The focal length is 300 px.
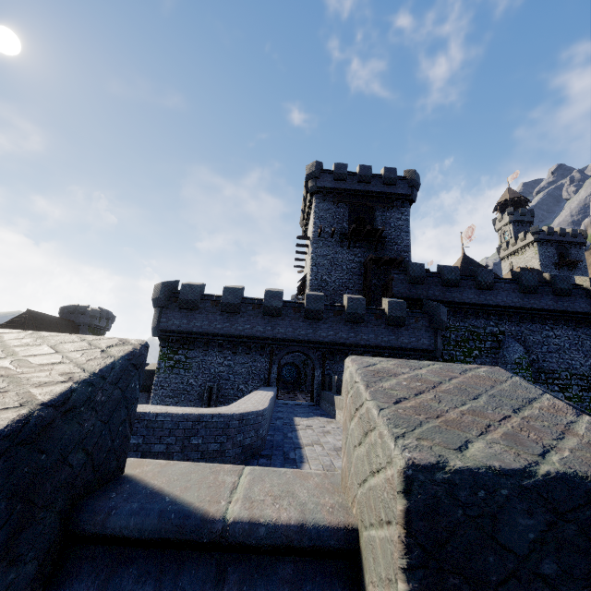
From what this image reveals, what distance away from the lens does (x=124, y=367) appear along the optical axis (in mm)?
2088

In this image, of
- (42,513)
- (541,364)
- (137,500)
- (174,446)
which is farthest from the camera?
(541,364)

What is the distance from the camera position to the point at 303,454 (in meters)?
7.29

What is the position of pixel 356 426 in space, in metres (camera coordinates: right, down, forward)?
(0.40, 0.85, 1.92)

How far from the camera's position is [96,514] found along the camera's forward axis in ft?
5.41

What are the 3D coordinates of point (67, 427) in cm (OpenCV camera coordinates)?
(-121, 70, 158)

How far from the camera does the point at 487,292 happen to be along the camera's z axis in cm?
2562

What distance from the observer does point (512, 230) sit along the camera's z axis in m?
71.0

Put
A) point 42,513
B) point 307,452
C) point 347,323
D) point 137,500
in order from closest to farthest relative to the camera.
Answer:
point 42,513, point 137,500, point 307,452, point 347,323

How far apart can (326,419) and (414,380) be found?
12862 millimetres

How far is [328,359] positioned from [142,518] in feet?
66.2

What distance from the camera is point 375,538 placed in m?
1.42

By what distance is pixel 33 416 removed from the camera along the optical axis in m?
1.36

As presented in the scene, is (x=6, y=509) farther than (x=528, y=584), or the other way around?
(x=6, y=509)

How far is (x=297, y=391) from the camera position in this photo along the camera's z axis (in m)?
37.8

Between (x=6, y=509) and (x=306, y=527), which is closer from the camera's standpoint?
(x=6, y=509)

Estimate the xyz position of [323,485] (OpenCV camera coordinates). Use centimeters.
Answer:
(22, 146, 227)

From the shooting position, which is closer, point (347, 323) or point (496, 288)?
point (347, 323)

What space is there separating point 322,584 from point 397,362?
1484 millimetres

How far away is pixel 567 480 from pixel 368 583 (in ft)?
3.37

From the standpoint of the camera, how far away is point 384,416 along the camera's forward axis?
61.9 inches

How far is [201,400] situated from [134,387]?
1980cm

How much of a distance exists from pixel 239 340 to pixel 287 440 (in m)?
12.9
